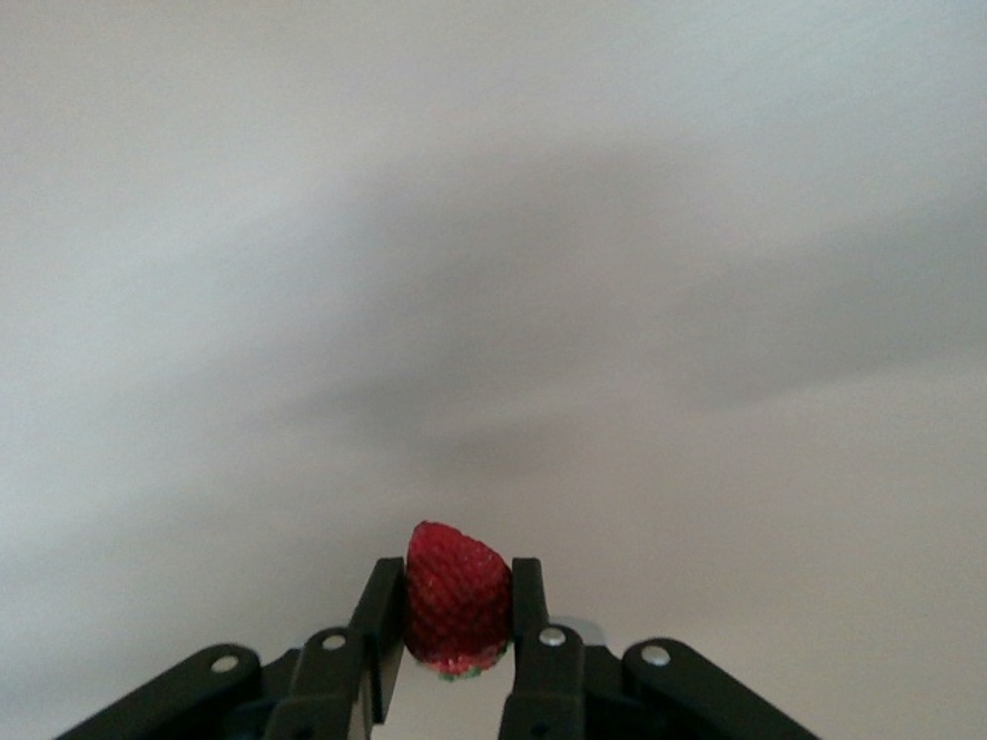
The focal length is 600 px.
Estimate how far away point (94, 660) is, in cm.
41.2
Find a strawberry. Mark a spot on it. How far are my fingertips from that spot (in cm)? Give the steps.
Where the fingertips would meet: pixel (458, 589), depth ≈ 16.4 cm
Strawberry: pixel (457, 598), depth ≈ 14.3 cm
Forward = object depth - fingertip depth = 14.3 - 16.4 = -2.1 cm
Right of the fingertips ≈ 0.1 cm
Down from the fingertips ≈ -0.5 cm
Total distance = √(forward² + right² + down²) = √((-2.1)² + 0.1² + (-0.5)²) = 2.2 cm
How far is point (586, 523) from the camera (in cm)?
29.3
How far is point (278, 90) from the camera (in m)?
0.244
